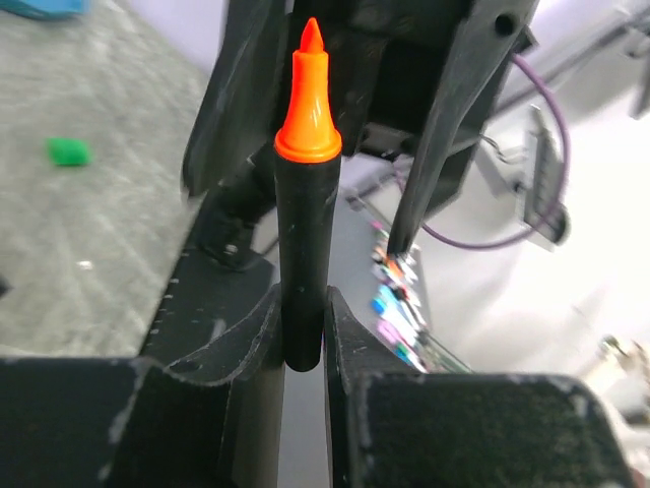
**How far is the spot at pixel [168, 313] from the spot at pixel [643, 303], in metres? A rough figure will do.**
Around 1.43 metres

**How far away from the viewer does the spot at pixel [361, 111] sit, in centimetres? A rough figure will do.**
Around 16 centimetres

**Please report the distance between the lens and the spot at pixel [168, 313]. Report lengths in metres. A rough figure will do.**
Around 0.39 metres

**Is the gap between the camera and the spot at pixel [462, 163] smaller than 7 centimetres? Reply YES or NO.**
NO

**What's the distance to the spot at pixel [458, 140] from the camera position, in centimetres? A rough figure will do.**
Around 15 centimetres

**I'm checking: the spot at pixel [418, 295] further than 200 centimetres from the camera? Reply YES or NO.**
NO

